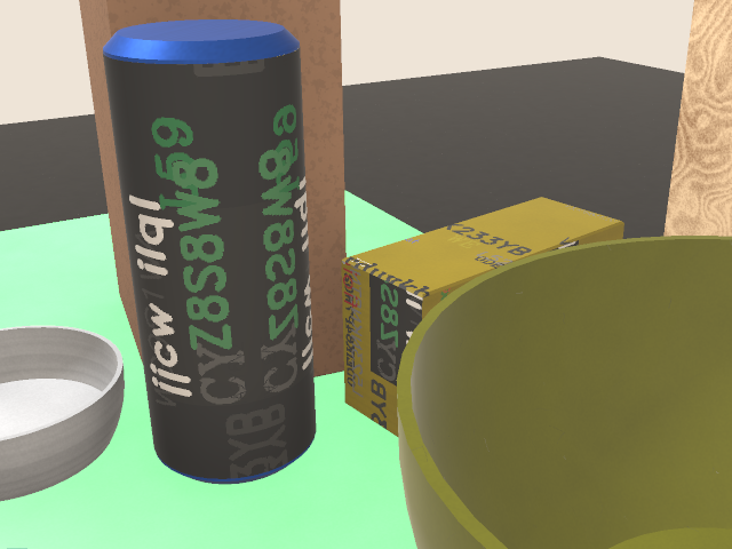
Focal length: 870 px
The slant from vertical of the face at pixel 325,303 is 0°.
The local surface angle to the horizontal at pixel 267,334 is 90°.
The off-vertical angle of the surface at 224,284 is 0°.
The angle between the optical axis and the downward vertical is 67°.
